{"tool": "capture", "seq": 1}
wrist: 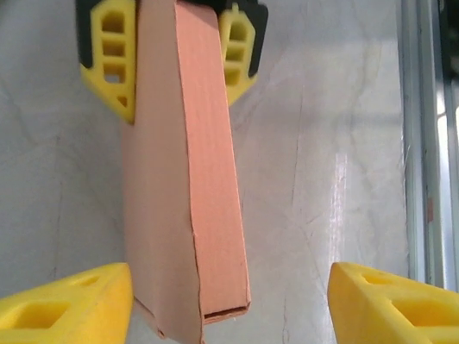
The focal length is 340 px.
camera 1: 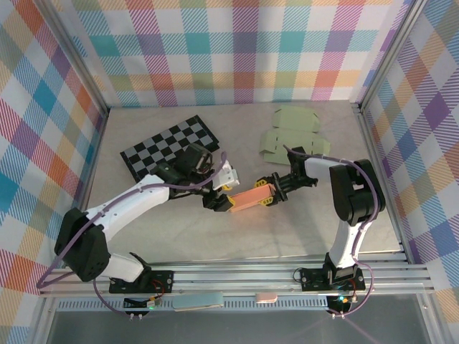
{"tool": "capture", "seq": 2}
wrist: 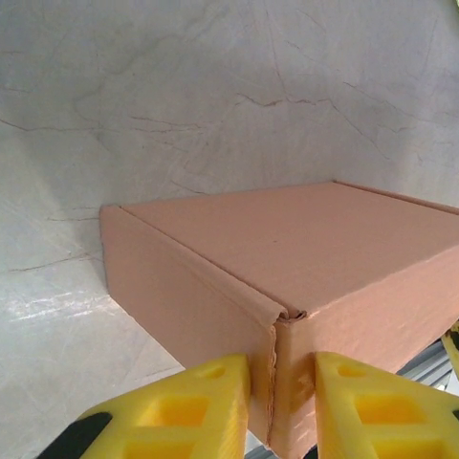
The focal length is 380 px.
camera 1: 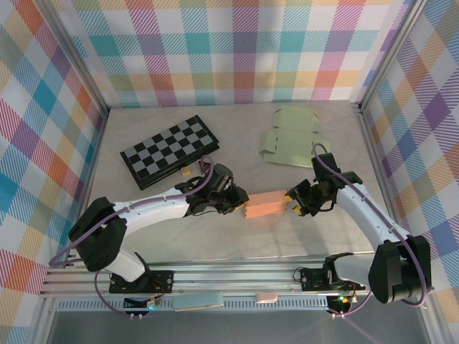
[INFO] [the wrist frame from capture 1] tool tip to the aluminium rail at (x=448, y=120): 29.7 cm
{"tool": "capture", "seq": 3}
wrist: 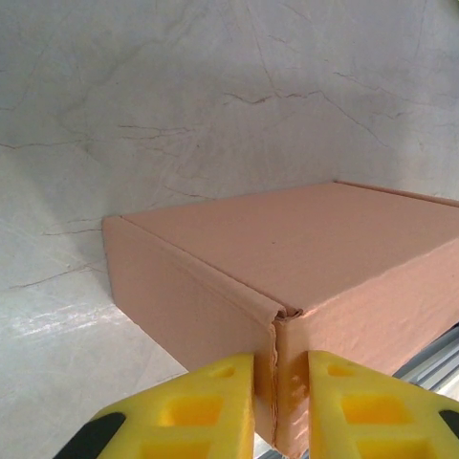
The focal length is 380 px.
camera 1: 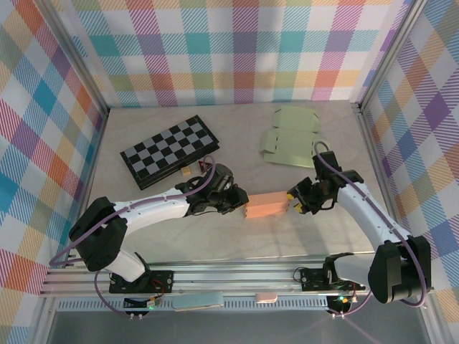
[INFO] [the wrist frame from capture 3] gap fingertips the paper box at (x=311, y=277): 2.6 cm
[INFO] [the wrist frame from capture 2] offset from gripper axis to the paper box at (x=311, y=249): right 1.1 cm; up 1.1 cm
